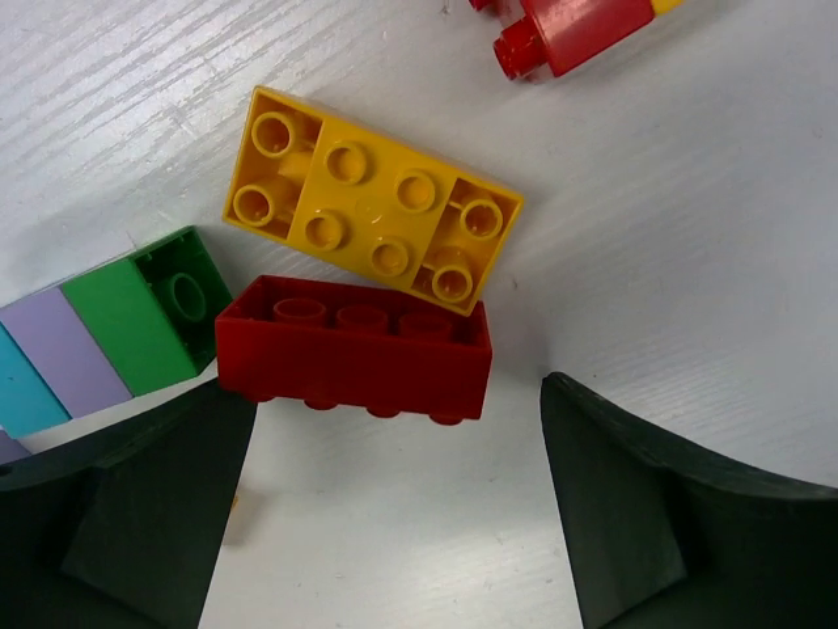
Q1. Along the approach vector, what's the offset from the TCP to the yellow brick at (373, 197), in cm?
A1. 1.1 centimeters

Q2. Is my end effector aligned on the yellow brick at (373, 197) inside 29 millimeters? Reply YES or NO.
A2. NO

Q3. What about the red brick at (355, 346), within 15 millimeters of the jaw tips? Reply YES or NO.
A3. NO

